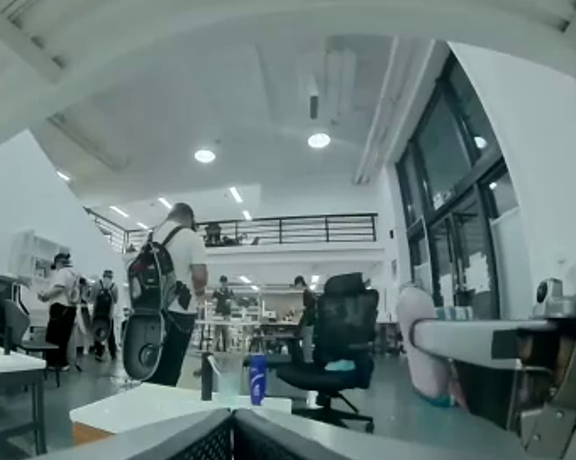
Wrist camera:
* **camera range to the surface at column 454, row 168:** 3.97m
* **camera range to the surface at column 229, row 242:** 6.31m
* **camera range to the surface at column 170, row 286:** 1.47m
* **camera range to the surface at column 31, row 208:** 2.40m
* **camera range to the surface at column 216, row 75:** 4.37m
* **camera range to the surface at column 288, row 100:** 5.07m
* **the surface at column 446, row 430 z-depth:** 1.37m
